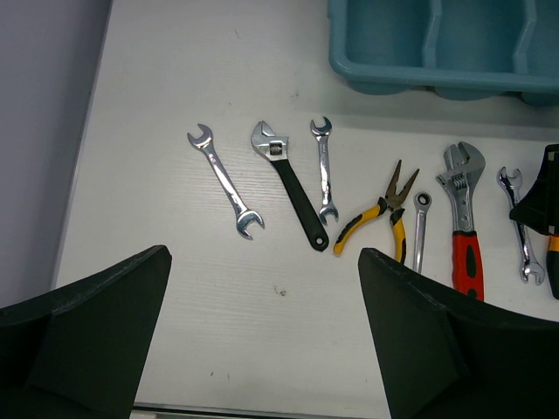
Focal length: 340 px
In Hebrew reading order, which of the open-ended spanner at (x=511, y=183) or the small silver spanner at (x=422, y=200) would be read last?
Answer: the small silver spanner
Which of the small silver spanner at (x=422, y=200) or the open-ended spanner at (x=511, y=183) does not have the other one to its left, from the camera's view?
Answer: the small silver spanner
